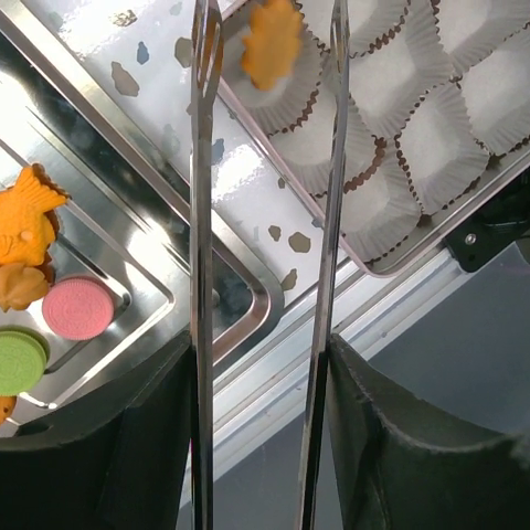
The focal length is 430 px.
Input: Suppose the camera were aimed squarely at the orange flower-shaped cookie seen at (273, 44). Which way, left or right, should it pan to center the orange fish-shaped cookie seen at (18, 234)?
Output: Left
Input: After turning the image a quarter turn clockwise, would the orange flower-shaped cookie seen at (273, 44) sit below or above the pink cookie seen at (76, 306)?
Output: Below
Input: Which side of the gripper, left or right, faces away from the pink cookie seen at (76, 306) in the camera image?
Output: Right
